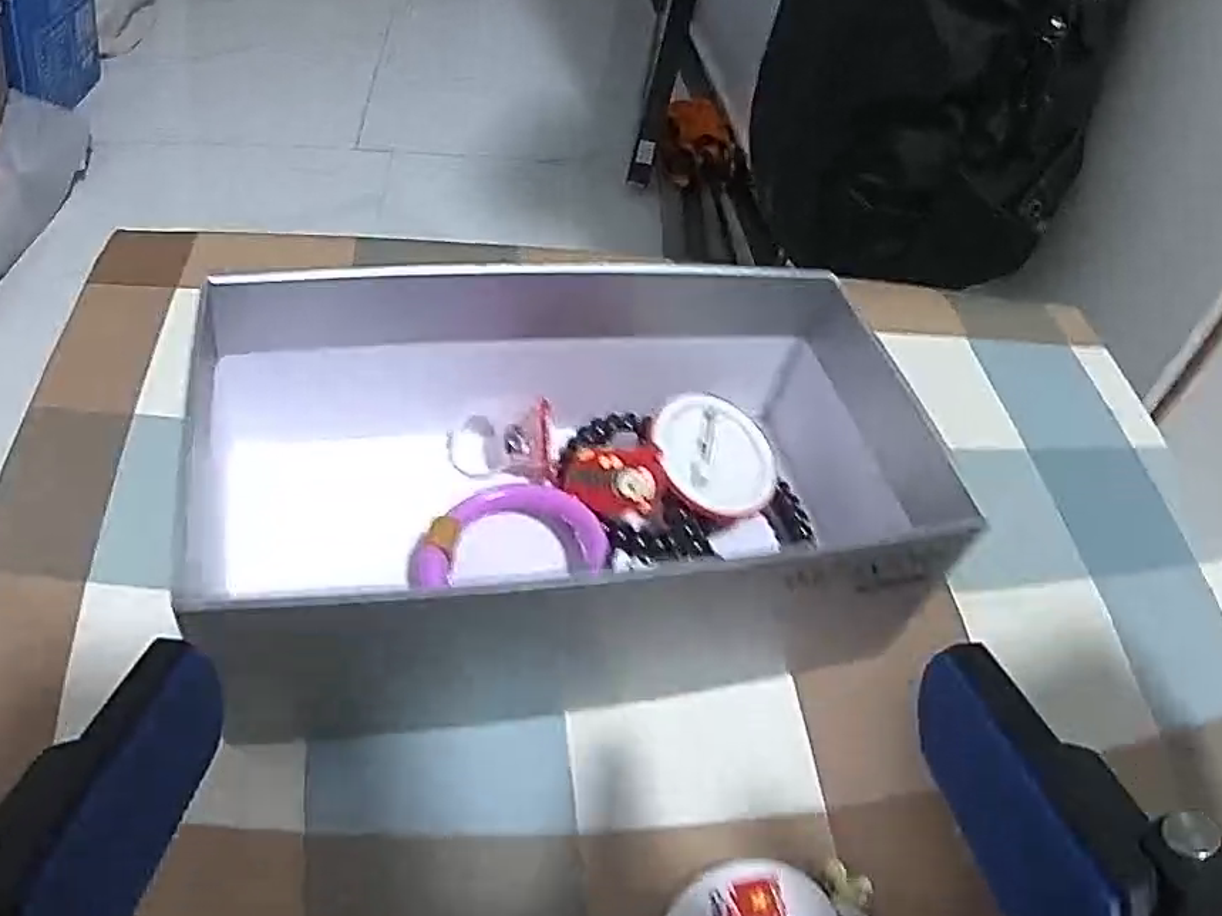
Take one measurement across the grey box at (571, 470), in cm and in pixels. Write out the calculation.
Real size ≈ 11.4 cm
Endpoints: (557, 265), (588, 705)
Size in the image = sqrt((588 - 557)^2 + (705 - 265)^2) = 441 px
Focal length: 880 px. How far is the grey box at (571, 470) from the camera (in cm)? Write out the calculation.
Distance = focal length * real size / size in the image = 880 * 11.4 / 441 = 22.7 cm
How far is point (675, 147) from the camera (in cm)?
116.3
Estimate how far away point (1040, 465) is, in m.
0.301
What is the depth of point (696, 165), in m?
1.150
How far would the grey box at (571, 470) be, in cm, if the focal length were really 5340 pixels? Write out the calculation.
Distance = focal length * real size / size in the image = 5340 * 11.4 / 441 = 138.0 cm
